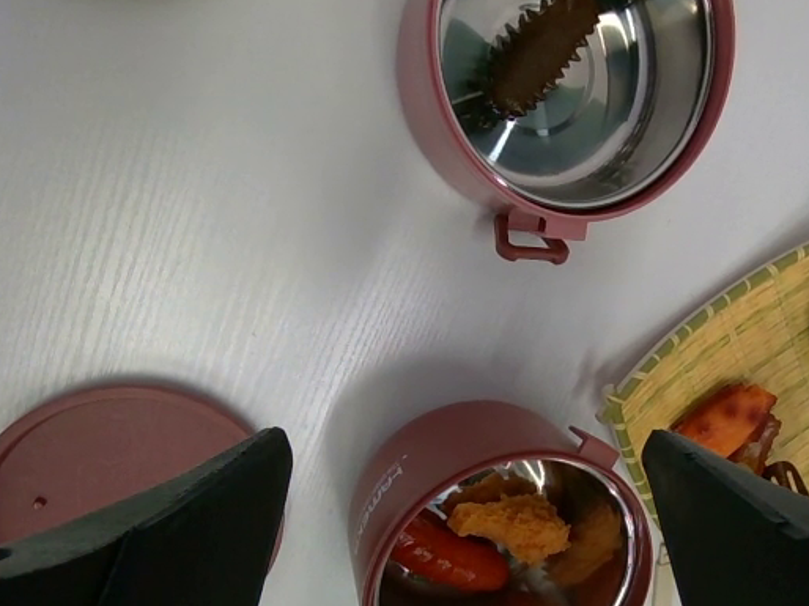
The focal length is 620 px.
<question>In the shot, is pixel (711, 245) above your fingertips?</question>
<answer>Yes</answer>
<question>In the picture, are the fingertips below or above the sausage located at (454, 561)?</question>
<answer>Above</answer>
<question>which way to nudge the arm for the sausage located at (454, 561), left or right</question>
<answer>Left</answer>
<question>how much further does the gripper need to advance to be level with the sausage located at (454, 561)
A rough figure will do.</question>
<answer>Roughly 59 millimeters</answer>
